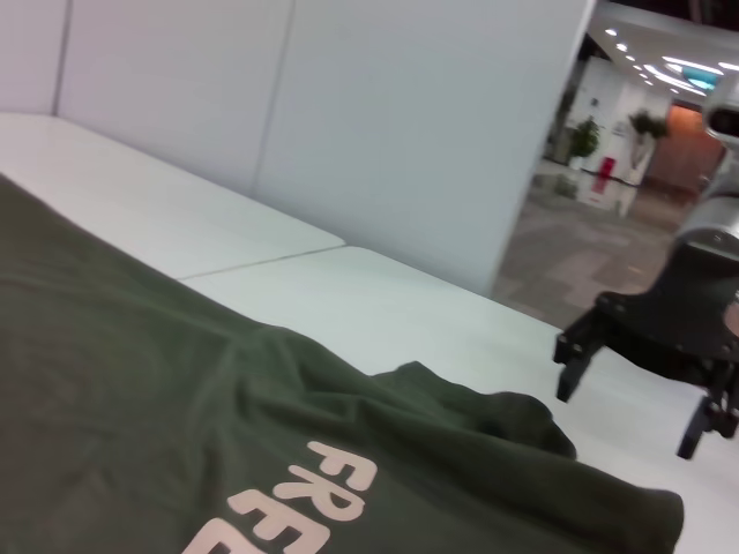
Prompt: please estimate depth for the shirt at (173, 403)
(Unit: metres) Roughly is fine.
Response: about 0.44 metres

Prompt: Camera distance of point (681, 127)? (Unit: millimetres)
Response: about 6131 millimetres

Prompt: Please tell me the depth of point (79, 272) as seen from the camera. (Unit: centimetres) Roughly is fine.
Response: about 61 centimetres

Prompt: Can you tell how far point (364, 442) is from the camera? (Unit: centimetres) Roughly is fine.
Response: about 47 centimetres

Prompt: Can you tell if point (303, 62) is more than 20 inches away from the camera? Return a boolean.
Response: true

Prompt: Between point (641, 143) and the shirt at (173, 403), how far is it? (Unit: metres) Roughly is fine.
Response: about 6.49 metres

